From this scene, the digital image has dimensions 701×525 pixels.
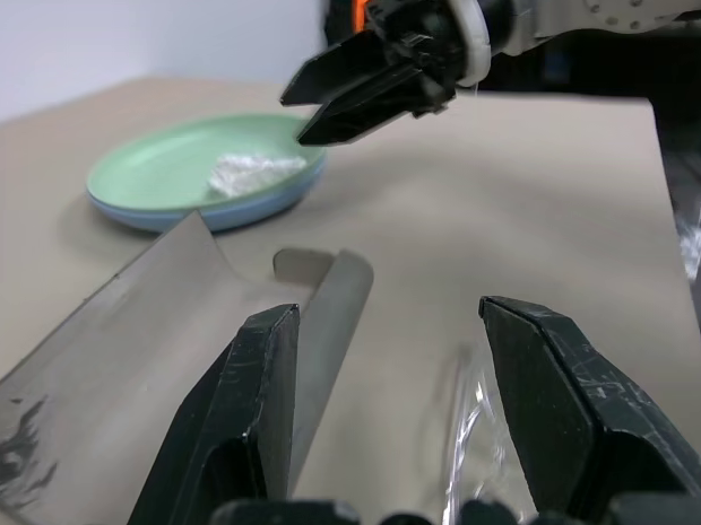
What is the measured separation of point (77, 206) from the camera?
367 millimetres

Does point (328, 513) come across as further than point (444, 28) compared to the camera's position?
No

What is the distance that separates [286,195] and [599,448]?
28.3 centimetres

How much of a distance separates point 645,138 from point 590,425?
18.19 inches

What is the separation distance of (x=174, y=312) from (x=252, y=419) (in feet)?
0.583

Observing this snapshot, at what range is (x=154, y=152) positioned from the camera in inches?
16.30

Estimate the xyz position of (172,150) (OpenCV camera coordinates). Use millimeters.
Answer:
(-170, -107, 425)

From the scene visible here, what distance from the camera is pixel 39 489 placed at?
159 mm

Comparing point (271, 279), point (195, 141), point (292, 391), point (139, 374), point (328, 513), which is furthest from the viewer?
point (195, 141)

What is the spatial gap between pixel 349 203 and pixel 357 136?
85 millimetres

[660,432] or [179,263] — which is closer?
[660,432]

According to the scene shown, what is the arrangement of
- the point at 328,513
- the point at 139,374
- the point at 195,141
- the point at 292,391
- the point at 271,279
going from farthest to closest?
the point at 195,141 > the point at 271,279 > the point at 139,374 > the point at 292,391 > the point at 328,513

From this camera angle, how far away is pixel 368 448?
0.180 meters

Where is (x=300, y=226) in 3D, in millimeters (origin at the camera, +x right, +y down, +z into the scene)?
(-35, -25, 314)

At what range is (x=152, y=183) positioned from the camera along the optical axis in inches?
14.61

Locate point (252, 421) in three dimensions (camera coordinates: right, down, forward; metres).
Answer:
(-0.013, 0.022, 0.061)

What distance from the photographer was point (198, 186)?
1.188ft

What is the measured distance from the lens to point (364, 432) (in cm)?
18.5

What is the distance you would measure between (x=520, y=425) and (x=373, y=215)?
0.819 feet

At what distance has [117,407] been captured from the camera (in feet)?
0.621

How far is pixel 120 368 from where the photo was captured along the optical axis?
0.196m

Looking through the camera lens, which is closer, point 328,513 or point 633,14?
point 328,513

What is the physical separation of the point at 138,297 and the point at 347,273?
4.09 inches
